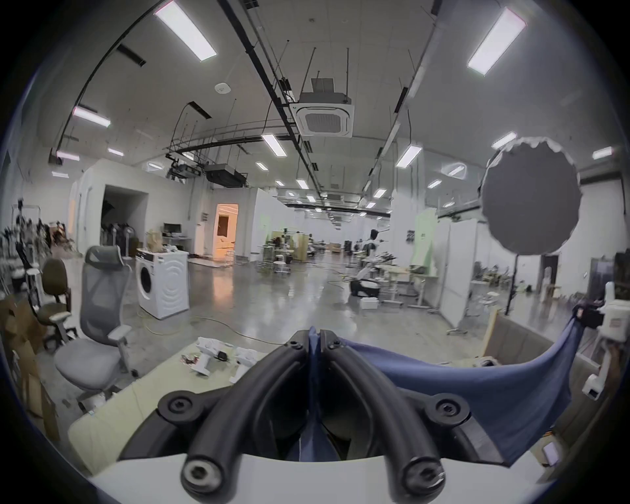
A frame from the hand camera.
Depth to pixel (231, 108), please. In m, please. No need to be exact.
4.31 m.

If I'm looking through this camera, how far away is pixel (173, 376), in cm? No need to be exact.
61 cm.

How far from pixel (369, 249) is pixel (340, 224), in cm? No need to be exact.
362 cm.

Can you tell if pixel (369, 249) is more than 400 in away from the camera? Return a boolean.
False

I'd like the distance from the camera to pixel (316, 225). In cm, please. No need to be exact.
761 cm.

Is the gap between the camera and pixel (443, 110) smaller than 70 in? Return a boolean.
False

